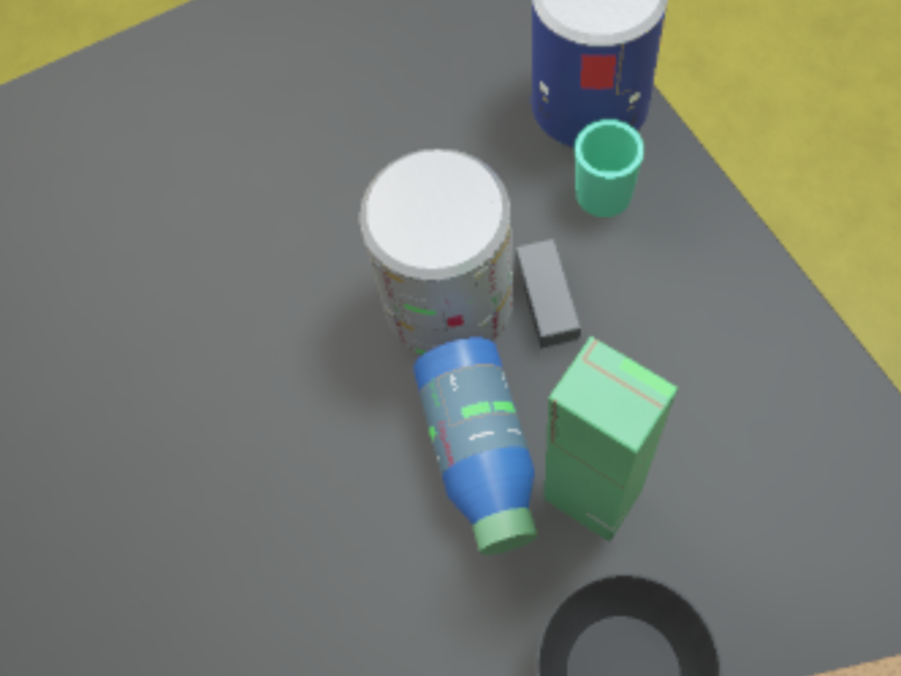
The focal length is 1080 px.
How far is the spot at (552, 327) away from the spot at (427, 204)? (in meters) 0.114
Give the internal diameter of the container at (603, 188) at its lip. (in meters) 0.032
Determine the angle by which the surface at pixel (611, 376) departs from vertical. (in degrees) 90
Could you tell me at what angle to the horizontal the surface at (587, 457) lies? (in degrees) 90
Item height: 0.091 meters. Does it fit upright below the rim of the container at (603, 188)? nope
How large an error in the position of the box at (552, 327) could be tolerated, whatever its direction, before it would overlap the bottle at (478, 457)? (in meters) 0.026
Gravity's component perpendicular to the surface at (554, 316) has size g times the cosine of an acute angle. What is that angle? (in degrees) 1
